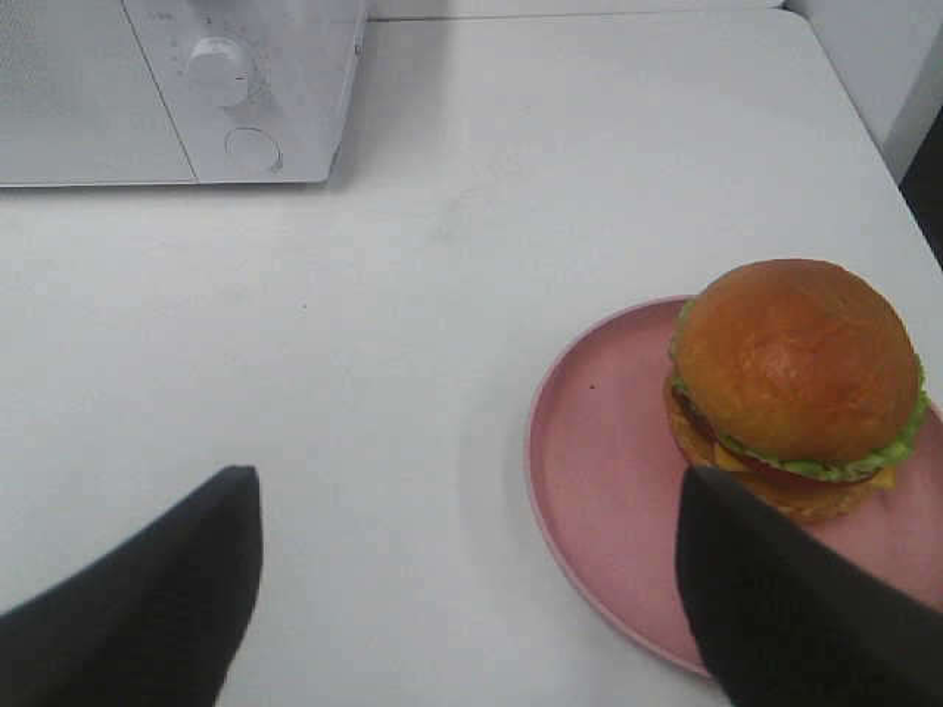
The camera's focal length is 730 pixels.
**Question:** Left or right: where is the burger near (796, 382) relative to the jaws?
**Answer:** right

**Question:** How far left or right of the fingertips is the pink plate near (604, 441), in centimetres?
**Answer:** right by 7.6

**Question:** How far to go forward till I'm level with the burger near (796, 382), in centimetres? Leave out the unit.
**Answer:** 17.8

